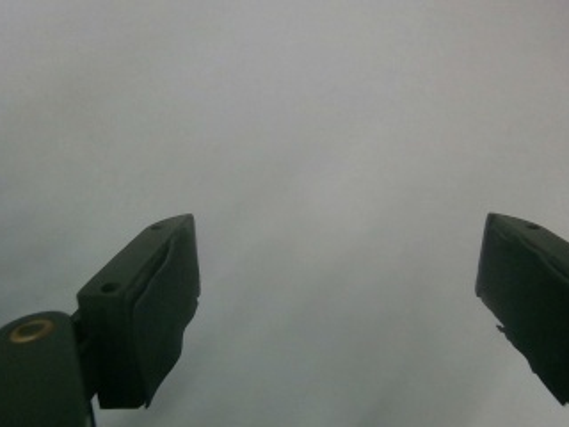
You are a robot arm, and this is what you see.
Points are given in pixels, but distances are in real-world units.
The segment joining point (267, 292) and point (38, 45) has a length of 147 mm.
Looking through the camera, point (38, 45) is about 171 mm away.
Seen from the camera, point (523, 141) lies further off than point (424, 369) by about 31 mm.
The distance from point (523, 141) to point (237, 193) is 155 mm.
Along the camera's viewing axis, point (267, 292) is 166 mm out.
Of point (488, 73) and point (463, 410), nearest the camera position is point (463, 410).
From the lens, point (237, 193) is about 173 mm away.
